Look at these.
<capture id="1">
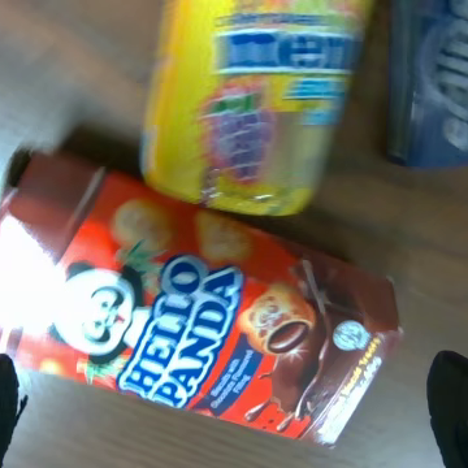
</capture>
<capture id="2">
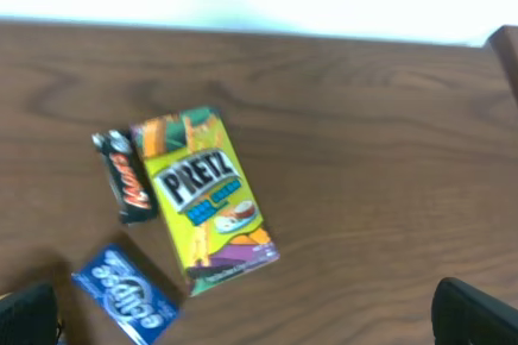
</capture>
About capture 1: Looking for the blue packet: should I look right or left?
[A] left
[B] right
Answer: B
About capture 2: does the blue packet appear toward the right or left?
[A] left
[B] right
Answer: A
